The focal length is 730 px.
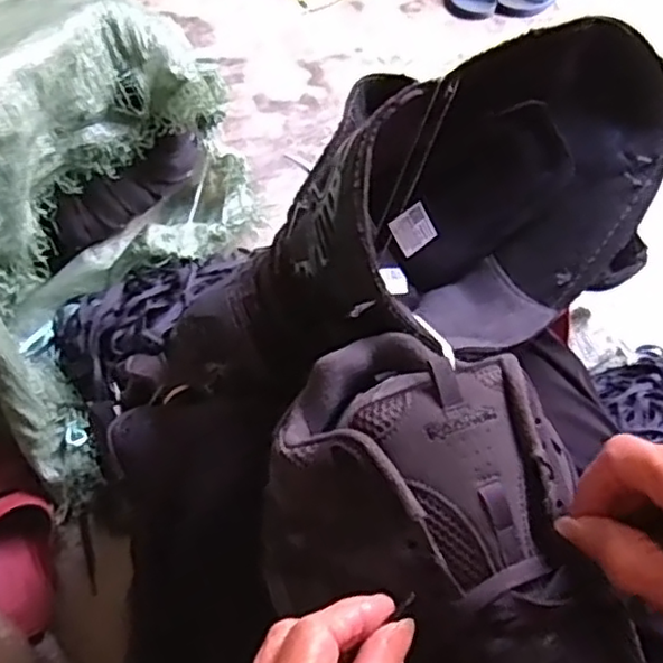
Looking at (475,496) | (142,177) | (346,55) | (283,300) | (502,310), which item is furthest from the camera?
(346,55)

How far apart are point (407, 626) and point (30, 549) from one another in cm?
65.8

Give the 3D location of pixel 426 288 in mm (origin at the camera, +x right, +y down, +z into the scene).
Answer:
(61, -28, 469)

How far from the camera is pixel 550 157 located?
1.498ft

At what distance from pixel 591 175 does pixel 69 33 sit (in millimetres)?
655

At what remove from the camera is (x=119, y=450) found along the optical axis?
0.547m

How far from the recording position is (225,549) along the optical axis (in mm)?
378

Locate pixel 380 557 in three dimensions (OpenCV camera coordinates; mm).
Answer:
(21, 95, 312)

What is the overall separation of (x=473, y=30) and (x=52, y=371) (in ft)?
3.274

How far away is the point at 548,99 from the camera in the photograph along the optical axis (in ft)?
1.487

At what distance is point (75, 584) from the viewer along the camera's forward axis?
804mm

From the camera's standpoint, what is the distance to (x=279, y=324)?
1.685 ft

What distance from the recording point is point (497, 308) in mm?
441

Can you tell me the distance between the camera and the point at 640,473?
30.0 cm

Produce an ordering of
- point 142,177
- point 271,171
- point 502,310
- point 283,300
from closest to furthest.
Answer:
point 502,310, point 283,300, point 142,177, point 271,171

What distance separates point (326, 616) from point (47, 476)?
24.67 inches

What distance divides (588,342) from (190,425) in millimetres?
671

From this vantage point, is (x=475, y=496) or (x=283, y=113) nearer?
(x=475, y=496)

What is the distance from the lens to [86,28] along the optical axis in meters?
0.859

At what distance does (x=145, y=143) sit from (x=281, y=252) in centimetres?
51.0

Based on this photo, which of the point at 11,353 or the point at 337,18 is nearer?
the point at 11,353

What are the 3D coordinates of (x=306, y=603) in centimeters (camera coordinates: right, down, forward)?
(-1.1, 12.0, 32.8)

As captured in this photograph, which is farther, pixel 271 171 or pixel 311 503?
pixel 271 171
